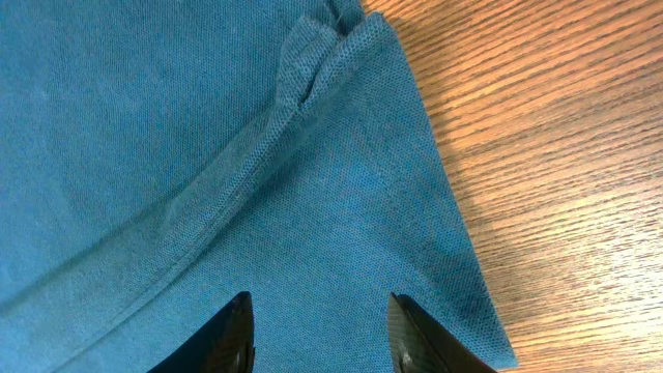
The side of the gripper that the blue fabric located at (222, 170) is on is the left.
Projected onto the approach axis, the distance from the fingertips to the blue fabric comes to 6.5 cm.
In the wrist camera frame, the gripper points at the blue fabric by going up.
